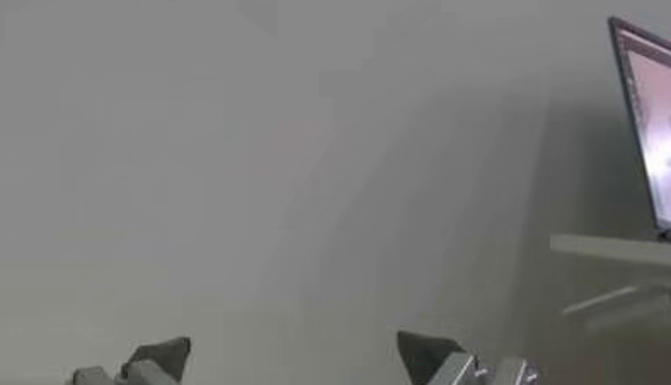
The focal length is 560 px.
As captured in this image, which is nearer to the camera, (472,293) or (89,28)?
(89,28)

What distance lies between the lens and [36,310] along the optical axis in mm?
466

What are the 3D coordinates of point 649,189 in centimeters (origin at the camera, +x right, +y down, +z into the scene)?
(30.1, -0.1, 57.1)

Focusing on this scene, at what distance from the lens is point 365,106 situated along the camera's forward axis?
0.607 meters

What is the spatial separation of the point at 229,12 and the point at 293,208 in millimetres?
201

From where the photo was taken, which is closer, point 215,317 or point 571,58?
point 215,317

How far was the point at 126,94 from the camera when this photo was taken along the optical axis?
19.99 inches

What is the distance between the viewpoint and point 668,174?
0.597m

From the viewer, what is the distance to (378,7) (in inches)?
24.11

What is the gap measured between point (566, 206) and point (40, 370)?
2.011 feet

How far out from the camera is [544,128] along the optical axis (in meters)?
0.708

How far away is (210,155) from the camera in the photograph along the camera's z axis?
1.766 feet

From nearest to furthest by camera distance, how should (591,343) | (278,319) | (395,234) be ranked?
(278,319) < (395,234) < (591,343)

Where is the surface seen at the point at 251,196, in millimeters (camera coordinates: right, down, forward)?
(-85, 5, 553)

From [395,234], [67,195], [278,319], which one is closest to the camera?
[67,195]

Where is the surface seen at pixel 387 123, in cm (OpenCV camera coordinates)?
(5.4, -7.3, 61.7)

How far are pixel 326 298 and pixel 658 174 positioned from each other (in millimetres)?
353

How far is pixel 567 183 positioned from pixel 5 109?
626 mm

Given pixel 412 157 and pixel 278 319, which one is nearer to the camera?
pixel 278 319

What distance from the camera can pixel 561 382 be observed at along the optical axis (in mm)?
699

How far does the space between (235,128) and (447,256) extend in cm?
27.7

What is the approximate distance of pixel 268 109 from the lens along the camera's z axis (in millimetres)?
563

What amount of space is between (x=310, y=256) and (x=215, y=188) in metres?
0.120
